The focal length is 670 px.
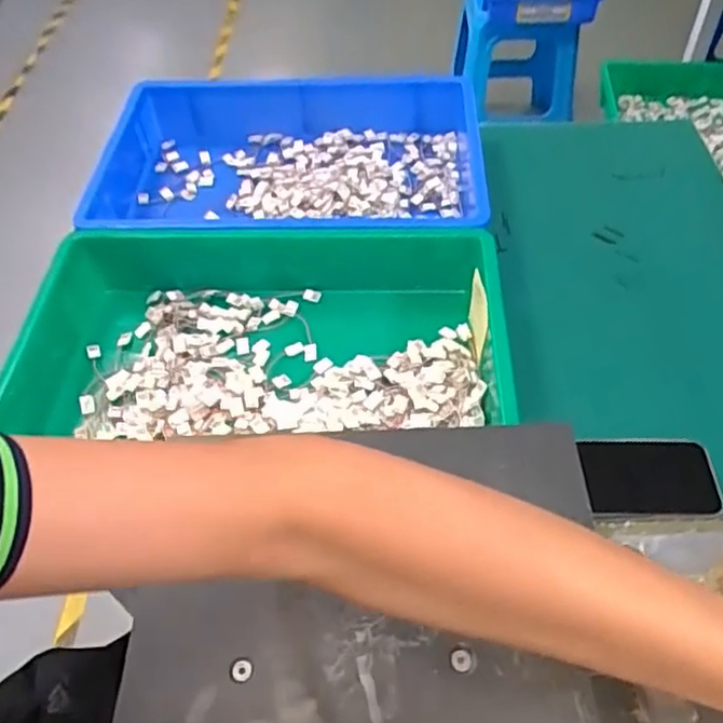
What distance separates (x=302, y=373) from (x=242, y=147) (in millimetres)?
390

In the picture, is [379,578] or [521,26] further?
[521,26]

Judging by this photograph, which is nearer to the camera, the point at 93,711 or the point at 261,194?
the point at 93,711

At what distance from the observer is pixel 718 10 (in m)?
1.632

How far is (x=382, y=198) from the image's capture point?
79.1 centimetres

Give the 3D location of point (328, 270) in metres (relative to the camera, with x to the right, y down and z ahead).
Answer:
(-0.034, -0.095, 0.697)

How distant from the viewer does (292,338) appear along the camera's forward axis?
686mm

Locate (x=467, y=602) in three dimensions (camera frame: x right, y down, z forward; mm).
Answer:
(45, 102, 283)

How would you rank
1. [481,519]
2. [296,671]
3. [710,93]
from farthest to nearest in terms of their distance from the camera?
1. [710,93]
2. [296,671]
3. [481,519]

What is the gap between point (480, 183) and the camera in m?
0.819

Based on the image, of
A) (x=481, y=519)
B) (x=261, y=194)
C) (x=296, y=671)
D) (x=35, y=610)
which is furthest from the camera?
(x=261, y=194)

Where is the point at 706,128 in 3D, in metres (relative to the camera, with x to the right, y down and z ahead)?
(0.695, -0.469, 1.354)

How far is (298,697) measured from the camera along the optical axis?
0.391 m

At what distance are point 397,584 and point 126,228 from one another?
530 millimetres

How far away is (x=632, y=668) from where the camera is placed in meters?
0.264

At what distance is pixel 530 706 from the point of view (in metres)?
0.380

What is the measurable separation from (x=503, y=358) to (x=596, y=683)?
373 mm

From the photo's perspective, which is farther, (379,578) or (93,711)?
(93,711)

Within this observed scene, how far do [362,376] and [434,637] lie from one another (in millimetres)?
281

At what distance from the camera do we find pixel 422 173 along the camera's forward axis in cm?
83.2

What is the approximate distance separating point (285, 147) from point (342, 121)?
0.266 feet

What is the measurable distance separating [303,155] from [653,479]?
0.552 meters

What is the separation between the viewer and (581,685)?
38.3 centimetres
